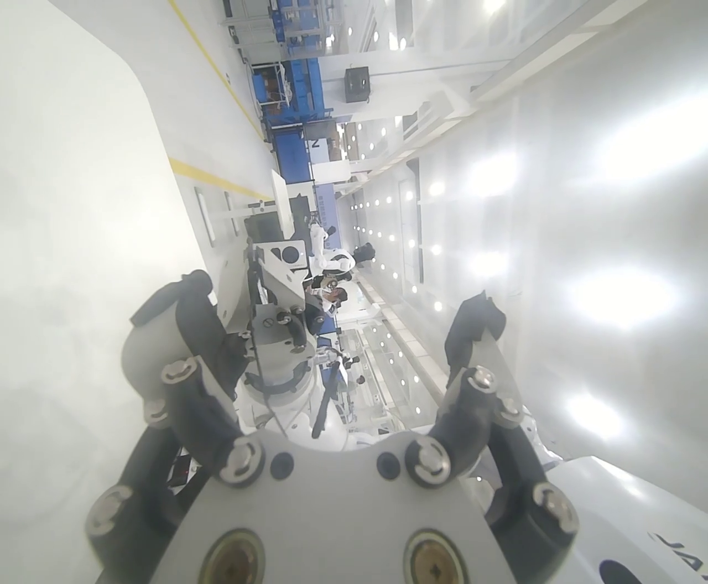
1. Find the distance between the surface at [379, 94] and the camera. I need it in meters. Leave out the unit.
4.639
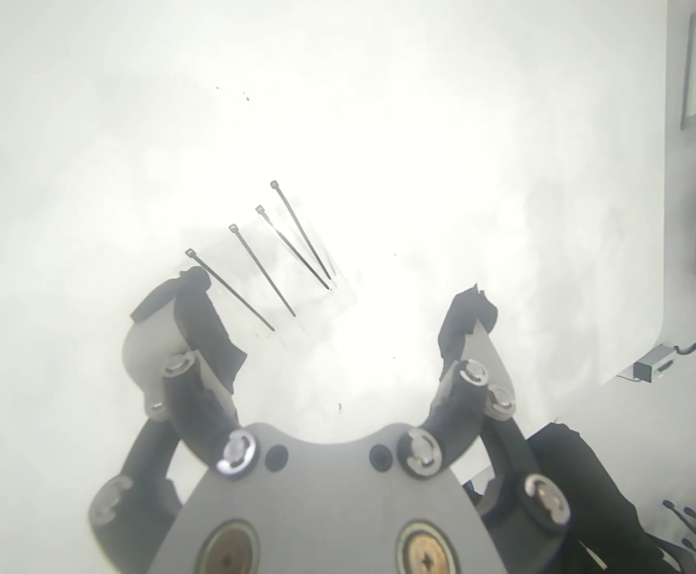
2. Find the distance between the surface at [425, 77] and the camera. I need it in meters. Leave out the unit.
0.218
